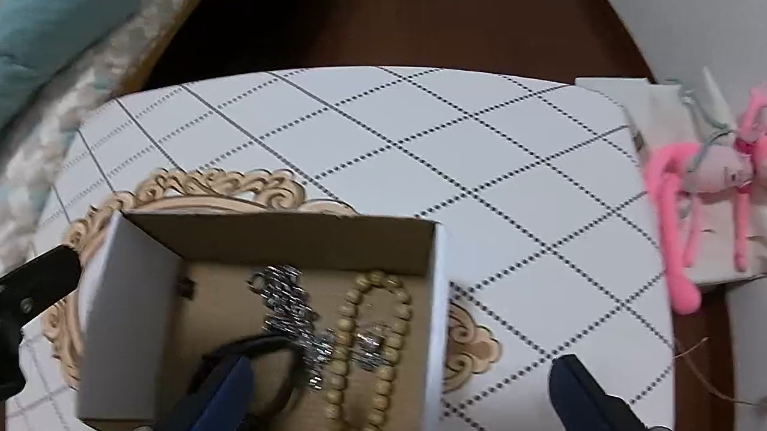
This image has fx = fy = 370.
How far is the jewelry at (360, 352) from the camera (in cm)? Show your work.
Physical span ≈ 3.7 cm
Opposite edges: (334, 347), (398, 361)
Span in the image = √((398 - 334)² + (361 - 347)²) = 66 px
Depth = focal length · physical span / span in the image = 370 · 3.7 / 66 = 20.7 cm
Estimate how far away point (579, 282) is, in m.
0.217
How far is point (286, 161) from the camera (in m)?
0.254
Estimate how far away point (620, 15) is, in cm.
87.7
